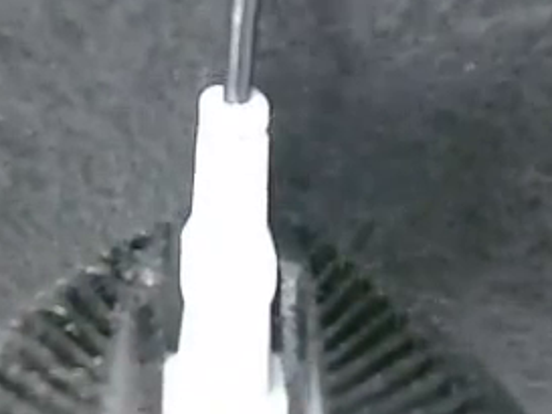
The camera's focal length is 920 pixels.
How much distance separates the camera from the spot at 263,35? 0.110 metres
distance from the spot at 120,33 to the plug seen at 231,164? 0.022 metres
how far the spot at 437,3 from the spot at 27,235 0.065 metres
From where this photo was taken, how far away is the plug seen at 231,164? 0.107 metres
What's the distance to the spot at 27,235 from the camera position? 0.129 metres
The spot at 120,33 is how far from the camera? 0.110 metres
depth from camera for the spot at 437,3 0.107 metres
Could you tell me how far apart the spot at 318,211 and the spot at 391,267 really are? 0.014 metres
